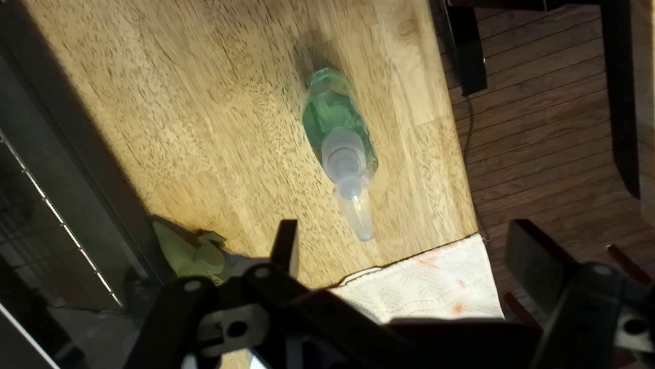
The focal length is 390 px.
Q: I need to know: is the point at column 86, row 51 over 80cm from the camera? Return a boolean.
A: False
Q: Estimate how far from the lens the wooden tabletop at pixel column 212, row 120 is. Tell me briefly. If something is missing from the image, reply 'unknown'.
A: 35.2cm, roughly.
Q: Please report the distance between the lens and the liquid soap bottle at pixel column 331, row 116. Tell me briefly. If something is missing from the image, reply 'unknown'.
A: It's 24.2cm away.
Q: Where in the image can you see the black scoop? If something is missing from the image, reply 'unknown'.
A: unknown
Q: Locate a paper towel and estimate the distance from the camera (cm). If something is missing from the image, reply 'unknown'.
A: column 428, row 283, 43.2cm
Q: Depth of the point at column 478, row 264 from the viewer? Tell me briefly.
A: It's roughly 42.5cm from the lens.
